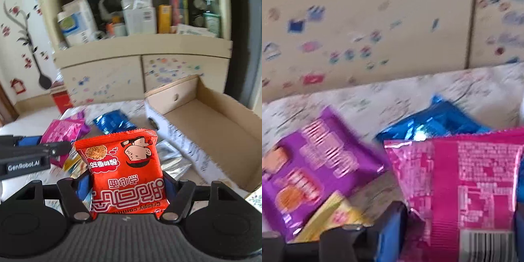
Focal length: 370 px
Let me check the distance from the pink packet near (465, 186) to point (283, 14). [cm]
about 31.4 centimetres
Let me check the distance from point (502, 71) to point (276, 24). [cm]
about 27.8 centimetres
Let me check the distance from point (370, 218) to point (287, 26). [cm]
about 22.5 centimetres
Let me check the distance from point (448, 160) to point (482, 32). [cm]
about 32.5 centimetres
Depth estimate for the pink packet near (465, 186), please. [cm]
about 14.0 centimetres
